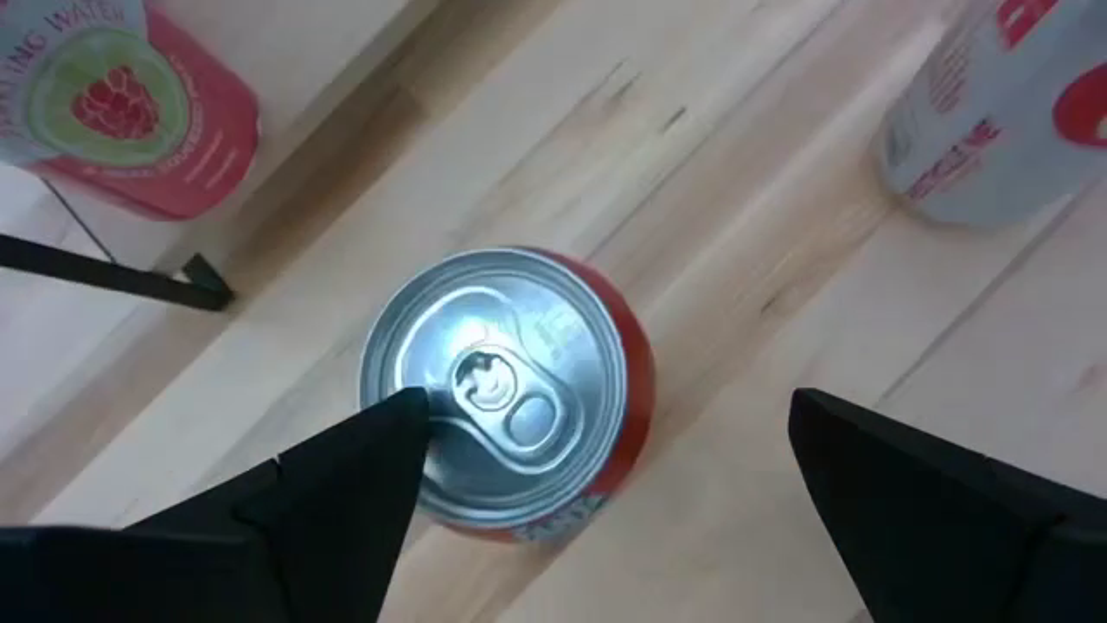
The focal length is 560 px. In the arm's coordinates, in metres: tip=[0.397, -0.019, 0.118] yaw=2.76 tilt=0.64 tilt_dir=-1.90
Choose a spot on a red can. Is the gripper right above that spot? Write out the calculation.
Red can: pixel (493, 371)
Going straight down, the gripper lands at: (611, 415)
Error right in the image ~ -0.023 m
Error up in the image ~ 0.008 m
Image right, in the arm's axes = (cos(yaw), sin(yaw)) = (cos(2.76), sin(2.76)) = (-0.928, 0.372)
Image up, in the arm's axes = (-sin(yaw), cos(yaw)) = (-0.372, -0.928)
Move = error right * image right + error up * image up = -0.023 * (-0.928, 0.372) + 0.008 * (-0.372, -0.928) = (0.018, -0.016) m
New position = tip + move = (0.397, -0.019) + (0.018, -0.016) = (0.415, -0.035) m
Distance to move = sqrt(0.018**2 + (-0.016)**2) = 0.024 m
Lined up (within 0.02 m)? 0.024 >= 0.02, so no
